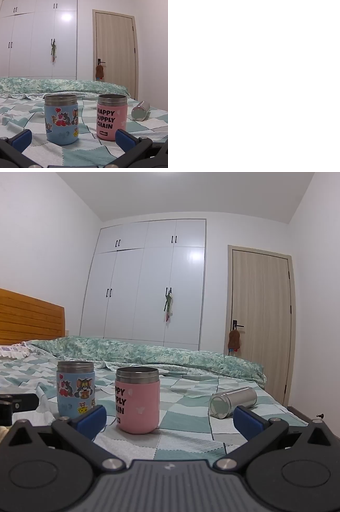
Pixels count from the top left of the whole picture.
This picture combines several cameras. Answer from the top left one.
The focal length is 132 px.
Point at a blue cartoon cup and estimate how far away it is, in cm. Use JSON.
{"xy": [61, 119], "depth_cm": 27.6}
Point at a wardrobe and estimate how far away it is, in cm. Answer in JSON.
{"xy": [36, 38], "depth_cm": 217.1}
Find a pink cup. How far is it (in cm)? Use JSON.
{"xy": [111, 116], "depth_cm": 29.7}
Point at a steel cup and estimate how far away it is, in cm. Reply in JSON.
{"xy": [140, 110], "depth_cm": 46.0}
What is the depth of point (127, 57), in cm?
226.9
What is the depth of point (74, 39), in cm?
220.4
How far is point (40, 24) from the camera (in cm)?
214.1
